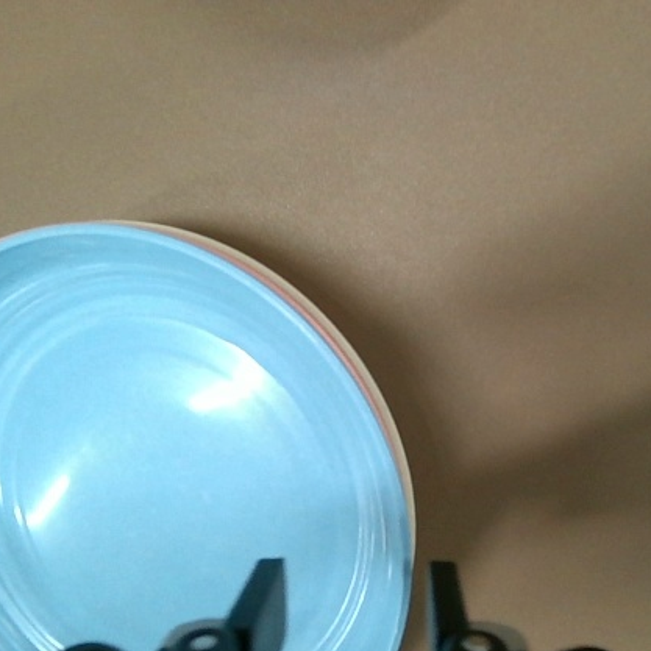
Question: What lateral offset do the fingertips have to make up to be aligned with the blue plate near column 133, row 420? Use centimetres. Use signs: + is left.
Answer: 8.5

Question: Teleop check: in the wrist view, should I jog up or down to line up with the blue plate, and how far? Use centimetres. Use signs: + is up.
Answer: 3.7

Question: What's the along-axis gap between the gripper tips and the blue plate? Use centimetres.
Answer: 5.9

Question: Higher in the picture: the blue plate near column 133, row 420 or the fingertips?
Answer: the blue plate near column 133, row 420

